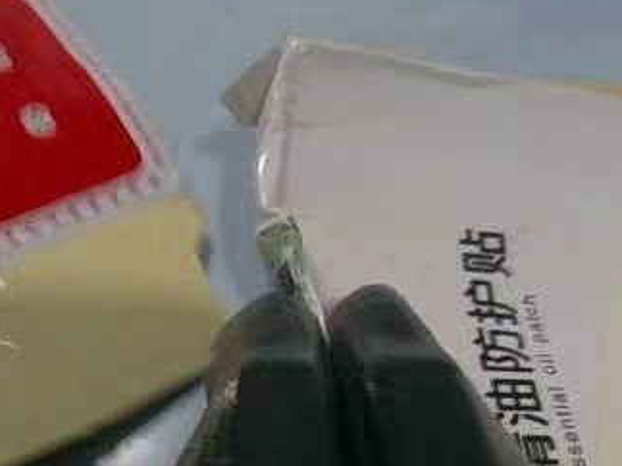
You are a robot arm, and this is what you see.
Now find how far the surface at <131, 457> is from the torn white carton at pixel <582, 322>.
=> 73 mm.
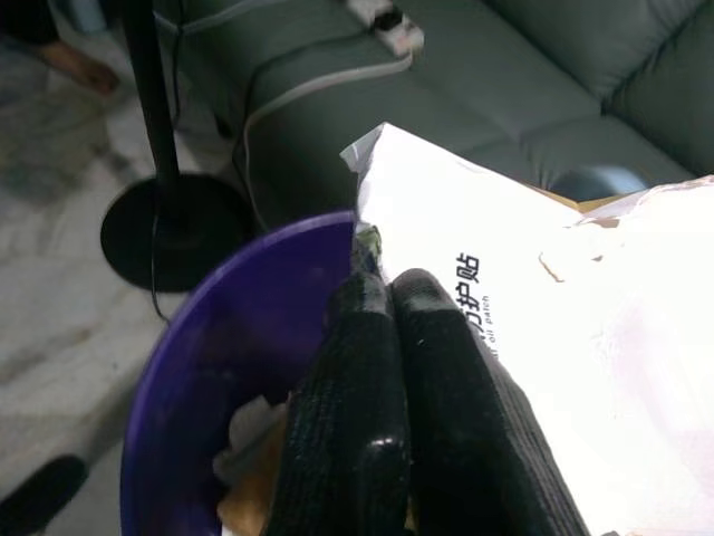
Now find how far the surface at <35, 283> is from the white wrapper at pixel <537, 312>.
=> 952 mm.
